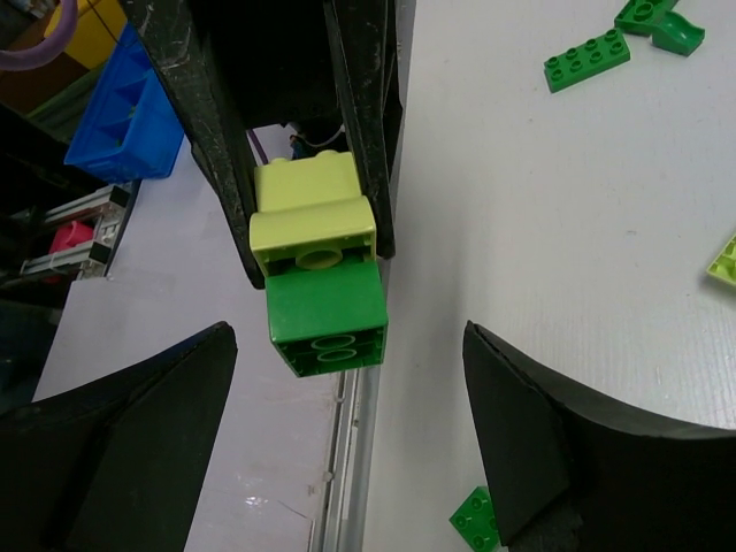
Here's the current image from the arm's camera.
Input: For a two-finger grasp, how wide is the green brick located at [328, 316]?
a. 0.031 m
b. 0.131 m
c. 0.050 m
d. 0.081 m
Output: a. 0.031 m
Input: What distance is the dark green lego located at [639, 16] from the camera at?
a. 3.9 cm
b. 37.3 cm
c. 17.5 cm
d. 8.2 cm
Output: b. 37.3 cm
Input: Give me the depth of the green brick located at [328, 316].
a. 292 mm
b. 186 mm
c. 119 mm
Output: c. 119 mm
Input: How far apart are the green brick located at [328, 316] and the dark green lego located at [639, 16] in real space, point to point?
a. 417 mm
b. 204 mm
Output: a. 417 mm
